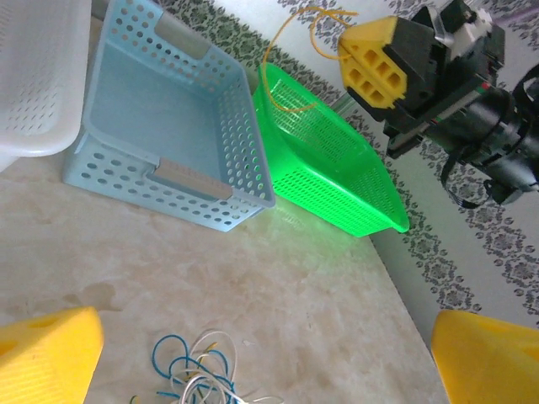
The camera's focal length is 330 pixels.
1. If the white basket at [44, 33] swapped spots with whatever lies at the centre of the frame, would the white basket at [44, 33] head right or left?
right
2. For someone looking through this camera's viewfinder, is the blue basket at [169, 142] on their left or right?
left
